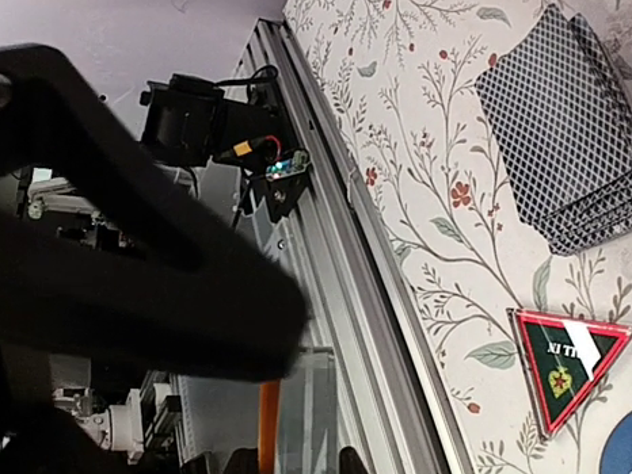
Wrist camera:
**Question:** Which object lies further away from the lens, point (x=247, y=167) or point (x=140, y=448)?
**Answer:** point (x=140, y=448)

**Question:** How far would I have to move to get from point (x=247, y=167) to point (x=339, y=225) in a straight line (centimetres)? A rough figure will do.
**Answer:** 14 centimeters

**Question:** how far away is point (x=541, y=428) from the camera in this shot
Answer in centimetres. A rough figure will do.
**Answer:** 19 centimeters

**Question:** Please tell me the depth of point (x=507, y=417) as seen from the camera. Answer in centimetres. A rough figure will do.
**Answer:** 21 centimeters

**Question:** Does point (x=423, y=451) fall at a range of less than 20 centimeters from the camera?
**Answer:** no

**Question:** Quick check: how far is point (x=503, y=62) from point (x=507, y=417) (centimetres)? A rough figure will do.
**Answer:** 18 centimeters

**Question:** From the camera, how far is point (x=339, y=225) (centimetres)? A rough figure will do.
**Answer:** 37 centimeters

